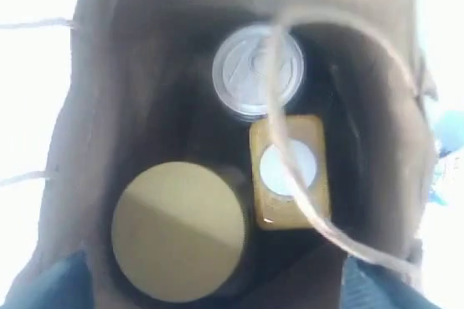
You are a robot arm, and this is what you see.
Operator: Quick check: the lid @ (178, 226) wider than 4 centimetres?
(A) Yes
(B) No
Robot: (A) Yes
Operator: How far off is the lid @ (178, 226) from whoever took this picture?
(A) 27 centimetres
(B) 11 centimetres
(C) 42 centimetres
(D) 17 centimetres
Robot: (A) 27 centimetres
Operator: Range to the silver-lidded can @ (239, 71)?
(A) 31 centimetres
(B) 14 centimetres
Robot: (A) 31 centimetres
